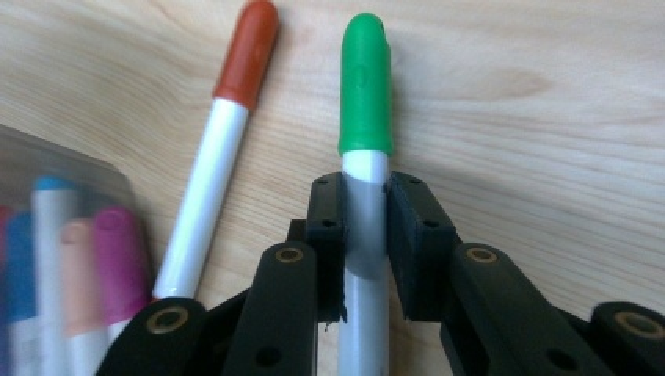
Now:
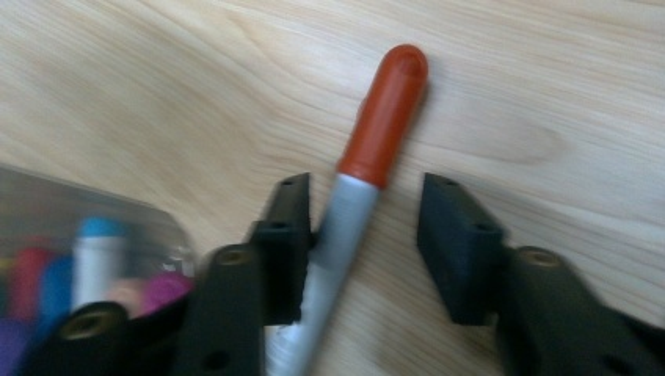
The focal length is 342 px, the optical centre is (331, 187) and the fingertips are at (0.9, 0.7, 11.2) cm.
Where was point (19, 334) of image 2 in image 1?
out of view
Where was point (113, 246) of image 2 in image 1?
[66, 197]
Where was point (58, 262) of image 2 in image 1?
[20, 216]
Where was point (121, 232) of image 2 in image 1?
[72, 186]
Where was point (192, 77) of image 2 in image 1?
[122, 55]
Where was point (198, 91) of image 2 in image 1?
[128, 65]
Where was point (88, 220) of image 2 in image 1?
[42, 178]
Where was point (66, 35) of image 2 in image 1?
[7, 37]
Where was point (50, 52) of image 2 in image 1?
out of view
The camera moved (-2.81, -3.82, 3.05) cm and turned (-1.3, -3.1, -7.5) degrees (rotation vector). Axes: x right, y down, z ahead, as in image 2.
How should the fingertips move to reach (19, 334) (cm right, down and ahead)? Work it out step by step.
Same point in image 1: out of view, so can't triangulate
Estimated depth ≈ 12.7 cm
Right of the camera = (x − centre x) × depth / focal length = (19 − 331) × 12.7 / 342 = -11.6 cm
Down from the camera = (y − centre y) × depth / focal length = (334 − 187) × 12.7 / 342 = 5.5 cm
From the fingertips = (right, down, depth) − fingertips = (-11.6, 5.5, 12.7) − (0.9, 0.7, 11.2) = (-12.5, 4.8, 1.5) cm
Between the fingers? no
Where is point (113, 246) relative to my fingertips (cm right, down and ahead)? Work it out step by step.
Same point in image 1: (66, 197)
Lens distortion: small
Without the rotation = (66, 197) rotated by (1.3, 3.1, 7.5) degrees = (96, 157)
Parallax in y = 157 − 246 = -89 px
Pixels from centre = 157 − 187 = -30 px
Depth = (focal length × move down − pixels from centre × move ahead) / parallax = (342 × (-3.82) − (-30) × 3.05) / (-89) = (-1306.44 − (-91.5)) / (-89) = -1214.94 / (-89) = 13.7 cm
Right of the camera = (x − centre x) × depth / focal length = (113 − 331) × 13.7 / 342 = -8.7 cm
Down from the camera = (y − centre y) × depth / focal length = (246 − 187) × 13.7 / 342 = 2.4 cm
From the fingertips = (right, down, depth) − fingertips = (-8.7, 2.4, 13.7) − (0.9, 0.7, 11.2) = (-9.6, 1.7, 2.5) cm
Between the fingers? no
